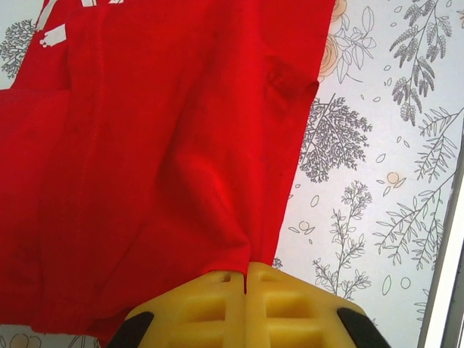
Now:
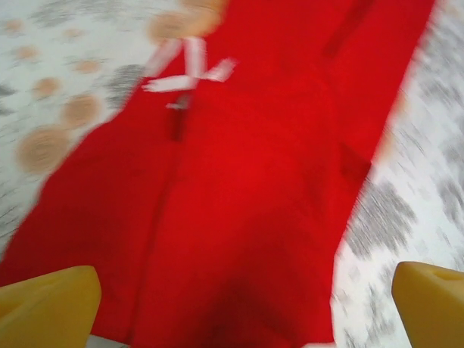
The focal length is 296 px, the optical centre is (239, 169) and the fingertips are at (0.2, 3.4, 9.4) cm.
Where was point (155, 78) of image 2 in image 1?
[51, 28]
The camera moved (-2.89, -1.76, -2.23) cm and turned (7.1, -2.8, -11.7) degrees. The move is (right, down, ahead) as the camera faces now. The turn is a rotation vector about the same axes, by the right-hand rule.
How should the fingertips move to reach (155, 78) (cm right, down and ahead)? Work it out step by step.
Same point in image 1: (51, 28)
Lens distortion: small
With the camera's turn undone = (51, 28) rotated by (-7.1, 2.8, 11.7) degrees = (106, 43)
Disparity in x = 106 - 155 = -49 px
Pixels from centre = 106 - 239 = -133 px
Depth = (focal length * move right - pixels from centre * move ahead) / disparity = (296 * (-2.89) - (-133) * (-2.23)) / (-49) = (-855.44 - 296.59) / (-49) = -1152.03 / (-49) = 23.5 cm
Right of the camera = (x - centre x) * depth / focal length = (155 - 239) * 23.5 / 296 = -6.7 cm
Down from the camera = (y - centre y) * depth / focal length = (78 - 169) * 23.5 / 296 = -7.2 cm
From the fingertips = (right, down, depth) - fingertips = (-6.7, -7.2, 23.5) - (0.2, 3.4, 9.4) = (-6.9, -10.6, 14.1) cm
Between the fingers? no
